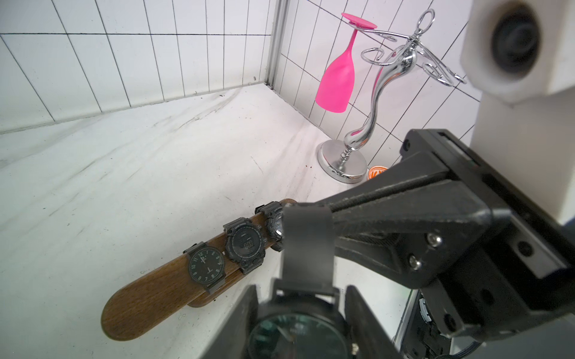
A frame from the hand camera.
How much farther off is point (157,287) than point (361,321)? Use meters.
0.14 m.

If I'm looking through this camera, how far away is point (132,16)? Use meters.
0.42 m.

What's farther from the viewpoint: point (206,95) or point (152,142)?
Point (206,95).

closest to cam between point (251,312) and point (94,21)?
Point (251,312).

Estimate the true distance between point (132,16) and point (157,287). Use meters.
0.51 m.

